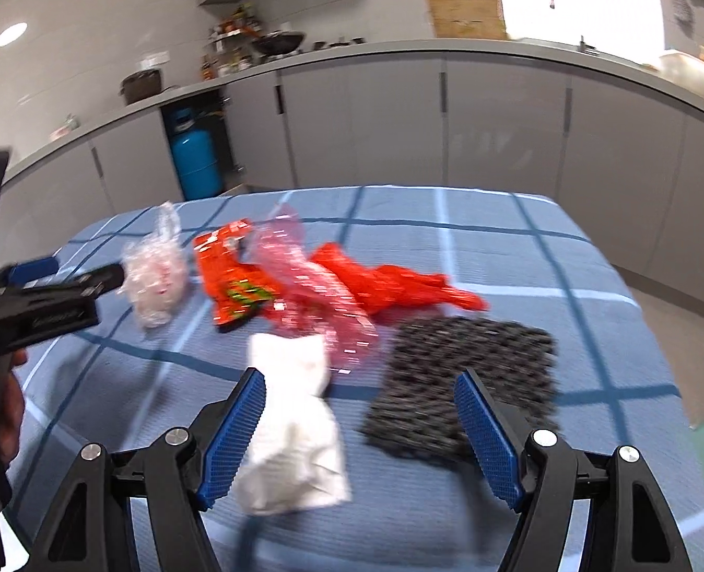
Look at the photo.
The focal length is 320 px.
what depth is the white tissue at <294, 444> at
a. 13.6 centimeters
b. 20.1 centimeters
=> a.
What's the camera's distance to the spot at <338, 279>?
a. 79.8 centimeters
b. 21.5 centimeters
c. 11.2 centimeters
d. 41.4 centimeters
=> b.
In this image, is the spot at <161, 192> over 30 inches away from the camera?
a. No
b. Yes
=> b.
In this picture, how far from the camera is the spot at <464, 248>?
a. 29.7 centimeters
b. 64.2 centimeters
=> a.
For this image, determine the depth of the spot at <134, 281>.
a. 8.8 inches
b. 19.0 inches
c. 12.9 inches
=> a.
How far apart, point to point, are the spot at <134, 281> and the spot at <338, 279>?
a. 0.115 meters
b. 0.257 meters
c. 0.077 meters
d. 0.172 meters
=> d.
